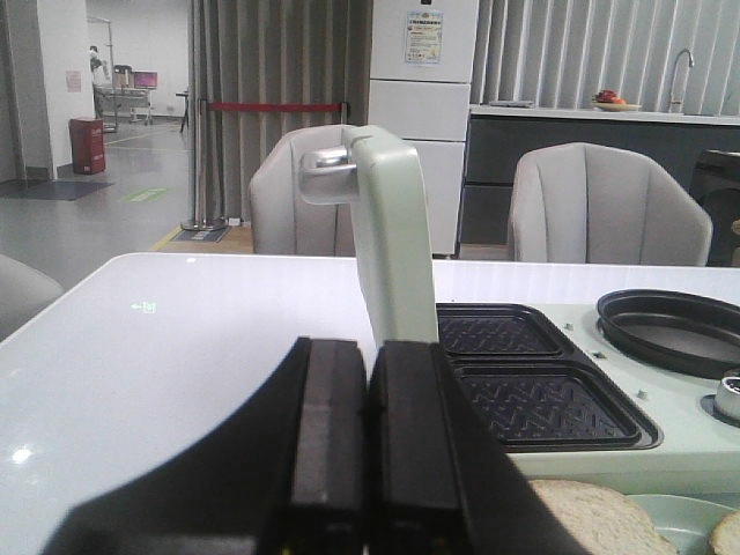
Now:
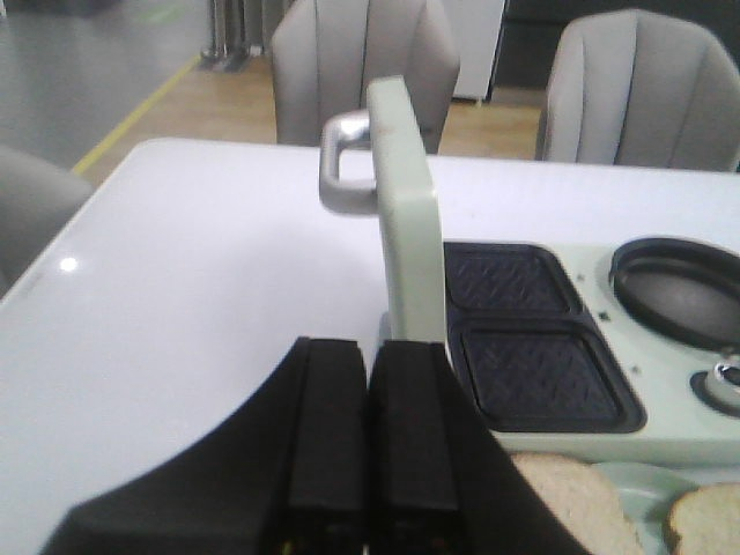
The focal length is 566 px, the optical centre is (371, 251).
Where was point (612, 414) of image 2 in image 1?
[624, 434]
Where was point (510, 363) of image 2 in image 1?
[508, 397]
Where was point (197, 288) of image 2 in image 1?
[166, 366]
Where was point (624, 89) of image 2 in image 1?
[582, 212]
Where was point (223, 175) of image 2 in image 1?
[199, 277]
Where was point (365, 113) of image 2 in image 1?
[341, 154]
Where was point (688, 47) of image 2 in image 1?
[633, 173]
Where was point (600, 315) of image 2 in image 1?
[595, 354]
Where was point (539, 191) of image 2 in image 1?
[515, 282]
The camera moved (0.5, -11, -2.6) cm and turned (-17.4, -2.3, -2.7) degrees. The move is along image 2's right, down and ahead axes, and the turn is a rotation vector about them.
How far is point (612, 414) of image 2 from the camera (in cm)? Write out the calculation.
Same point in image 1: (624, 434)
Lens distortion: small
Corrected for the turn = (624, 434) rotated by (17.4, 2.3, 2.7) degrees = (633, 269)
Parallax in y = 269 - 414 = -145 px
Pixels from centre = 269 - 251 = 18 px
Depth = (focal length · move down - pixels from centre · move ahead) / parallax = (566 · (-11) - 18 · (-2.6)) / (-145) = (-6226 - (-46.8)) / (-145) = -6179.2 / (-145) = 42.6 cm
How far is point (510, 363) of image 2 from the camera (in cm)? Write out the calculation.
Same point in image 1: (508, 397)
Lens distortion: small
Corrected for the turn = (508, 397) rotated by (17.4, 2.3, 2.7) degrees = (525, 229)
Parallax in y = 229 - 363 = -134 px
Pixels from centre = 229 - 251 = -22 px
Depth = (focal length · move down - pixels from centre · move ahead) / parallax = (566 · (-11) - (-22) · (-2.6)) / (-134) = (-6226 - 57.2) / (-134) = -6283.2 / (-134) = 46.9 cm
